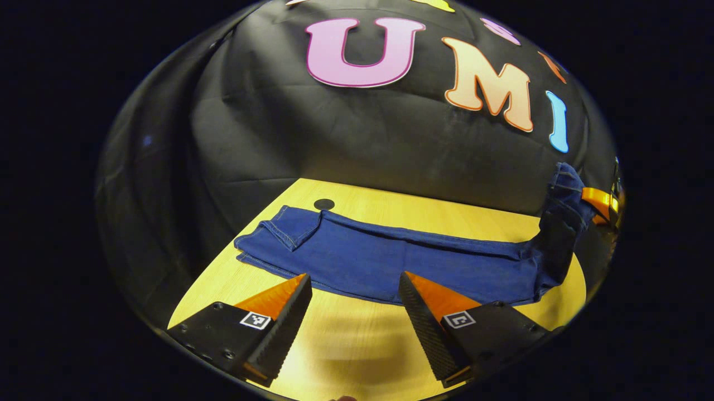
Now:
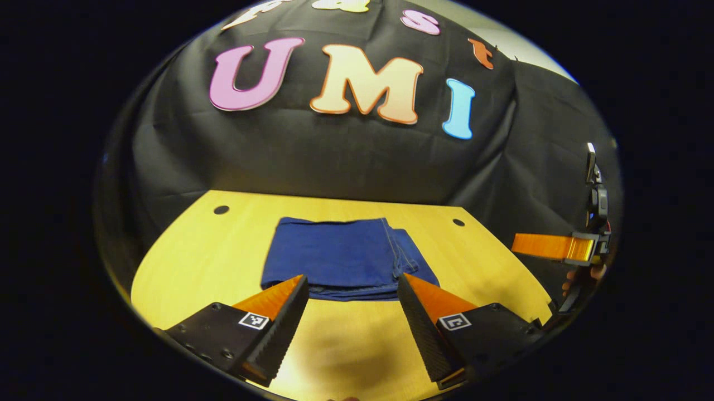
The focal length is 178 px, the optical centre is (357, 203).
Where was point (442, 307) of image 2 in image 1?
on the gripper
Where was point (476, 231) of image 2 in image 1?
hidden
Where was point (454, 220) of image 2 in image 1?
hidden
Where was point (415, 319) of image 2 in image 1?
on the gripper
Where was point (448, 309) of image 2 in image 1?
on the gripper
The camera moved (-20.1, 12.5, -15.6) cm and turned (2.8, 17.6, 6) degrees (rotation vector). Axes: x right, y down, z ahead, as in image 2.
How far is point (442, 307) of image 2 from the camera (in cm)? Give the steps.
Match in image 1: it moves with the camera, so can't triangulate
Estimated depth: about 8.5 cm
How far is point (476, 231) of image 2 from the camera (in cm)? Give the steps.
Match in image 1: hidden, so can't triangulate
Estimated depth: about 54.9 cm
